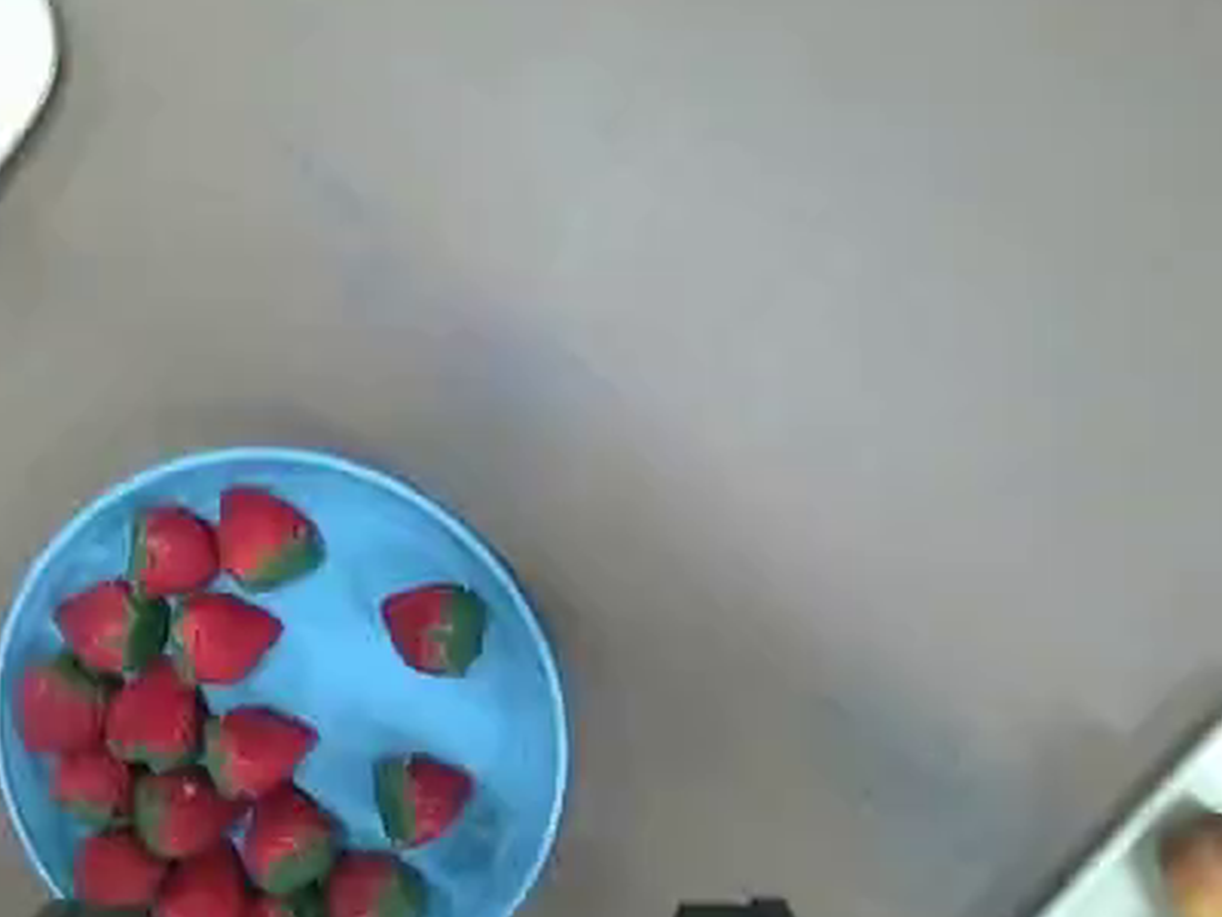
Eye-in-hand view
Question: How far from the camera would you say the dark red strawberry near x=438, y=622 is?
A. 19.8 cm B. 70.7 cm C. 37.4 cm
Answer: C

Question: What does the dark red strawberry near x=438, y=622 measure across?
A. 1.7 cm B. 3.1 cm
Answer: B

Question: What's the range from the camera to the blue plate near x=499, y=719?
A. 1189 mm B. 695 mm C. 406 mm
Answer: C

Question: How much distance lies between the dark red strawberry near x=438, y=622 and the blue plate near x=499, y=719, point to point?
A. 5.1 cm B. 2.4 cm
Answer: A

